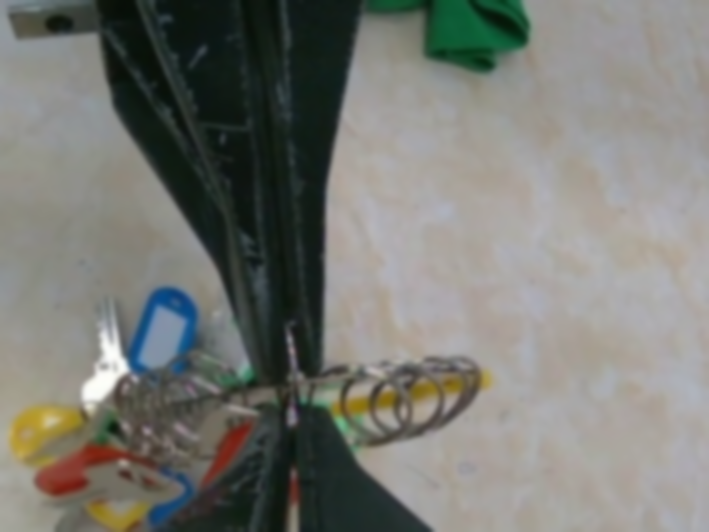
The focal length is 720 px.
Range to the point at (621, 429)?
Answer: 40.4 cm
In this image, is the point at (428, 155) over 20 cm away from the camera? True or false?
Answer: true
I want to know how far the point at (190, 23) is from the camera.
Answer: 11.3 cm
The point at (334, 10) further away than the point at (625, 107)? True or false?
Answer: false
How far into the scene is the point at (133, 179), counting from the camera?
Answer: 31.5 cm
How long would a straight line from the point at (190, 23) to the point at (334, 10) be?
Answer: 2.3 cm
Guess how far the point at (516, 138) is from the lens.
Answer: 44.5 cm
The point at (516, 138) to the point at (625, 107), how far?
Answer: 11.5 cm
